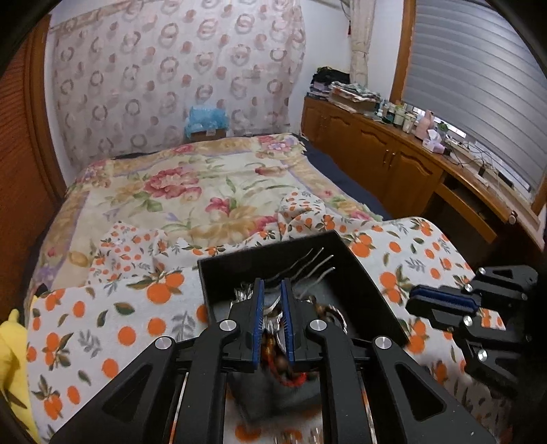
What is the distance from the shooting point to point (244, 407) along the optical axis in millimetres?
123

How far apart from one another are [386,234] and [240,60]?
1.892m

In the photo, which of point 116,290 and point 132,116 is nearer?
point 116,290

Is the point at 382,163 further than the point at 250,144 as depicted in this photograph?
Yes

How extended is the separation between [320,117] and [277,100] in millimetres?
438

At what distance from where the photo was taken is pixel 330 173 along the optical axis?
1030mm

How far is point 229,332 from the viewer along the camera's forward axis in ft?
0.239

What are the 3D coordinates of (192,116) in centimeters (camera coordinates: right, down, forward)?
(-70.9, -102.3, 154.8)

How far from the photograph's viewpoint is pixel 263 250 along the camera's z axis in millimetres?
174

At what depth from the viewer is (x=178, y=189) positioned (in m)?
0.806

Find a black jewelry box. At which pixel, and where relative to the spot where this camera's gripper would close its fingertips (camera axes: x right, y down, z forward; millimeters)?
[219,290], offset (-48, 18, 50)

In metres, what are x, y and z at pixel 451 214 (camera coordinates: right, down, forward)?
(1.144, -0.114, 0.992)

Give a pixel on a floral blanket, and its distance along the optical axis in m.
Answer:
(205,191), 0.803 m

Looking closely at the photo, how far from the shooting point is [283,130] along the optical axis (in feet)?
6.325

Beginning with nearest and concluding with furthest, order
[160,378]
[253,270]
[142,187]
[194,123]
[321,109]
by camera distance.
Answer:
[160,378] < [253,270] < [142,187] < [194,123] < [321,109]

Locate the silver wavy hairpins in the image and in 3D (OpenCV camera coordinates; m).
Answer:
(308,265), at (0.035, 0.033, 0.208)

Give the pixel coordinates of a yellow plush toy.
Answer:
[14,359]

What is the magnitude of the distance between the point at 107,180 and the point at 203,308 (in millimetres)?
1056

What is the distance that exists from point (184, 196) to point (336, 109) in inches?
58.14

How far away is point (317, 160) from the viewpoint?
113.2 cm

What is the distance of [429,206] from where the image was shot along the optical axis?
104.2cm
